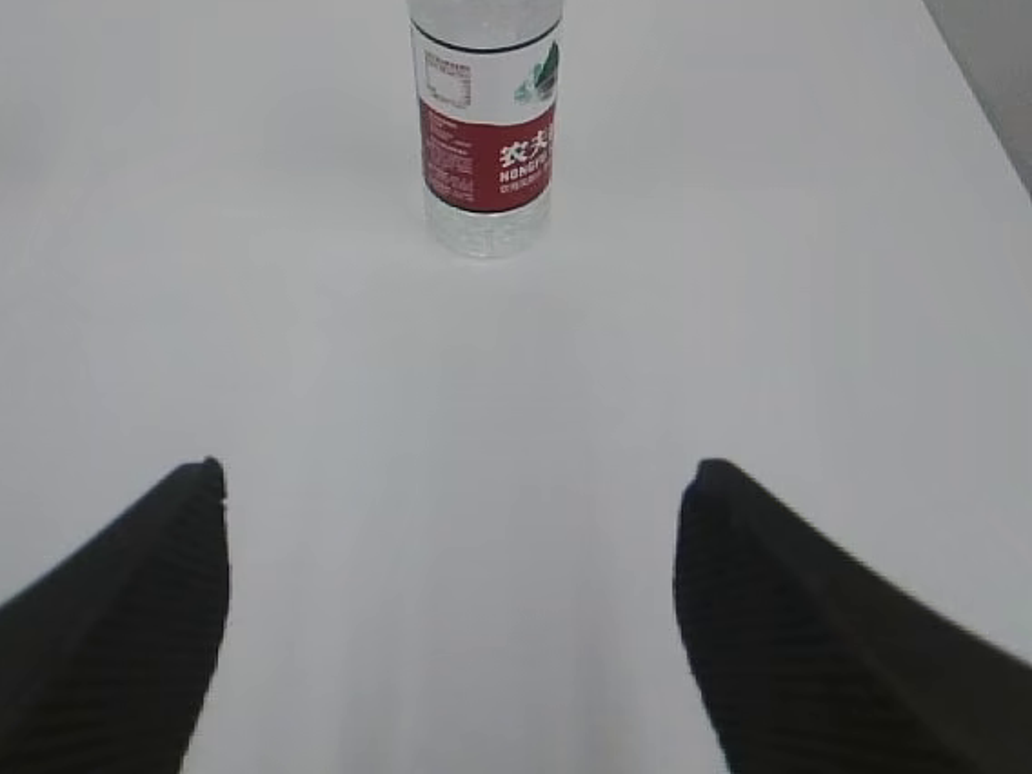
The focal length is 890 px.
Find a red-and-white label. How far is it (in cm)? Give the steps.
Pixel: (484, 100)
Opposite edges: (420, 119), (553, 119)
Size in the image = 553 − 420 = 133 px
Physical size ≈ 5.7 cm
Depth = focal length × physical size ÷ size in the image = 890 × 5.7 ÷ 133 = 38.1 cm
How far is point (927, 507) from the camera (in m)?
0.352
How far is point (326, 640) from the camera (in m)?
0.327
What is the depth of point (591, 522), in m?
0.352
